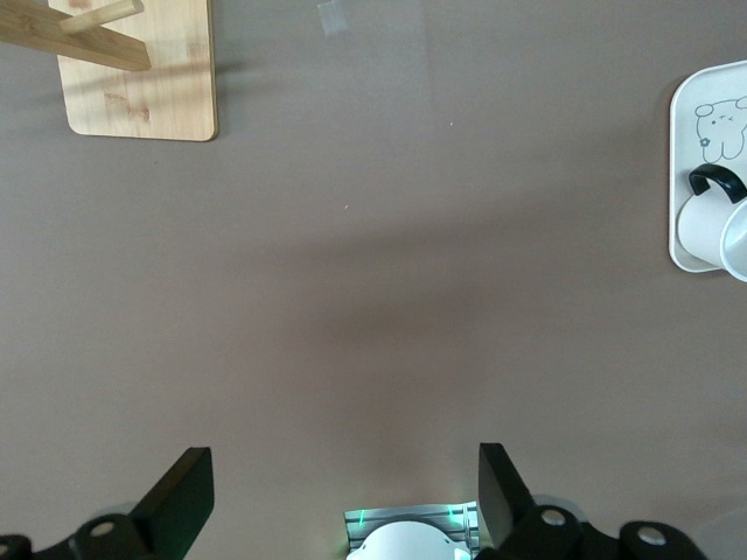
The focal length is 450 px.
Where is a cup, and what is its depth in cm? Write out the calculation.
Location: (712, 224)
Opposite edges: (712, 165), (712, 265)
Size in the image = 265 - 165 = 100 px
Real size ~ 10.2 cm
Distance = focal length * real size / size in the image = 450 * 10.2 / 100 = 45.9 cm
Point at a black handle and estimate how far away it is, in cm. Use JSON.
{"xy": [727, 180], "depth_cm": 42.8}
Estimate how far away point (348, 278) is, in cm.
54.2
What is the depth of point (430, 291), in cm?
54.4
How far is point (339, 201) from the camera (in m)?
0.514
